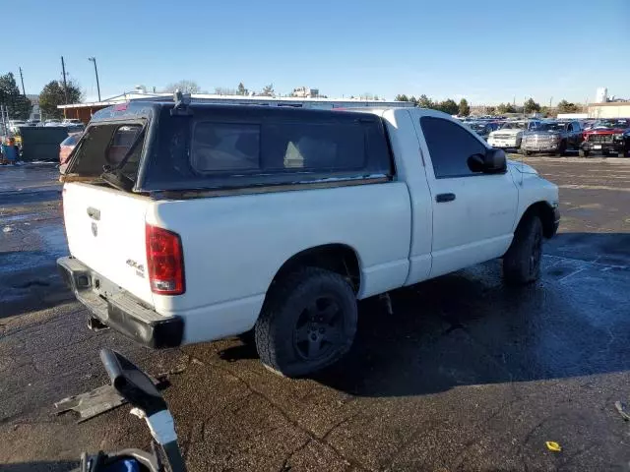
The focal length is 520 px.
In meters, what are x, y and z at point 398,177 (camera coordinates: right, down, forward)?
(0.69, -0.48, 4.25)

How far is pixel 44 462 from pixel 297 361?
5.37ft

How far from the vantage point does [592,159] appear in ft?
80.8

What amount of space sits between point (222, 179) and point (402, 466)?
2.00m

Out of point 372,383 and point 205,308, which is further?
point 372,383

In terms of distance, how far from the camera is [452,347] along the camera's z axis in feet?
14.2

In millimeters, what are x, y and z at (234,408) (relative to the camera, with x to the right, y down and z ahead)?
(-536, 1153, 3439)

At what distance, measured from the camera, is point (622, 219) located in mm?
9719

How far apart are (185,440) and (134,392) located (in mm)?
1464

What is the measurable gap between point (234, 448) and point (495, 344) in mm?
2456

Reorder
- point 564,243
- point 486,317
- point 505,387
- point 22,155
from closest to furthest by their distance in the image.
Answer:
point 505,387 < point 486,317 < point 564,243 < point 22,155

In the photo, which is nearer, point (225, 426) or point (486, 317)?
point (225, 426)

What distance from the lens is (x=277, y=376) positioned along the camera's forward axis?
3.86 metres

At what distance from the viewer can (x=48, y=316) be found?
5.10 metres

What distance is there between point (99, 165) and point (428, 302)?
11.4ft

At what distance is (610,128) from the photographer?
83.0 ft

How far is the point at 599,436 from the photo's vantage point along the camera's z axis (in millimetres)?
3127

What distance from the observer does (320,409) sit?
3.42m

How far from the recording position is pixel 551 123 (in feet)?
90.8

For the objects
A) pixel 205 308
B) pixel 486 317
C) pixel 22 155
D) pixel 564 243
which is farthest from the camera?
pixel 22 155

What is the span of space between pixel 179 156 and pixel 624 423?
3.25 meters

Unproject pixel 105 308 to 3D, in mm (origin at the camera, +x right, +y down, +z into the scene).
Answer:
(-1431, 495, 3523)
